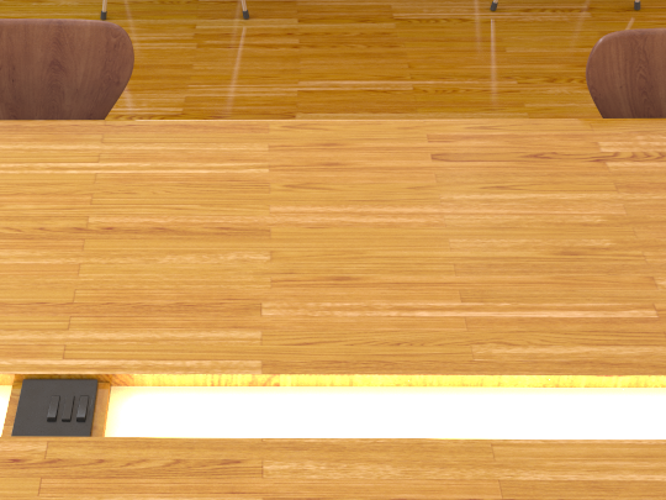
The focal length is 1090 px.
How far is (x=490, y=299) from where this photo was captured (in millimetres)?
1424

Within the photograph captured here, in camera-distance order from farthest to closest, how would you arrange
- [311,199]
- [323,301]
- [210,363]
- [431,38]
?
[431,38], [311,199], [323,301], [210,363]

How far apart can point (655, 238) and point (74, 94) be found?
0.94 meters

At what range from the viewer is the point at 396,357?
4.41 ft

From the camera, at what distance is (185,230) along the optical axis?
1494 mm

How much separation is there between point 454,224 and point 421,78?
4.66ft

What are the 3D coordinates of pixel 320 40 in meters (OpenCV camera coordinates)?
(-0.04, -0.58, 3.01)

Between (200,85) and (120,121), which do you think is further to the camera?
(200,85)

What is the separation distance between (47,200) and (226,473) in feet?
1.75

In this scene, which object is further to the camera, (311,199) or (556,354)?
(311,199)

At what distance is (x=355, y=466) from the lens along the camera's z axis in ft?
4.01

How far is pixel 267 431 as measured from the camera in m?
1.28

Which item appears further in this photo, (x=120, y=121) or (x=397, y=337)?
(x=120, y=121)

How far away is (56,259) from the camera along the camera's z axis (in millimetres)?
1437

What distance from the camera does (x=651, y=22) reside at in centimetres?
314

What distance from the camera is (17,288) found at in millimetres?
1396

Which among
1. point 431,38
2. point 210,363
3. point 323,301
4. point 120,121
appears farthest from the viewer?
point 431,38

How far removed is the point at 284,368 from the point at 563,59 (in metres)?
1.91

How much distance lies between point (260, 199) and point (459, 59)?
1.54 m

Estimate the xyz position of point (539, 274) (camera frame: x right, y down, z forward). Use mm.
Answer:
(267, 31, 1463)

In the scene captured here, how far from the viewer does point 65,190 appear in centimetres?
154

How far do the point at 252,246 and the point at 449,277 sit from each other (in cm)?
26

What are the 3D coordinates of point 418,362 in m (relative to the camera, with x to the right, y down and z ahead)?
(0.10, 0.13, 1.34)
